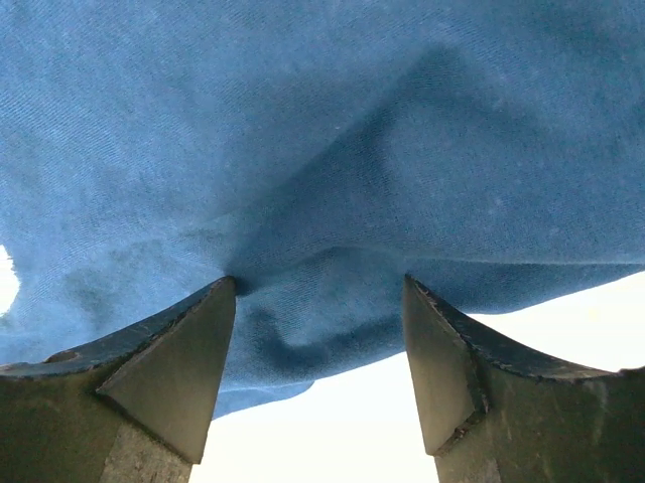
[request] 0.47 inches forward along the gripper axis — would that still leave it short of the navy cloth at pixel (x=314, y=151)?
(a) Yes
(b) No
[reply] (a) Yes
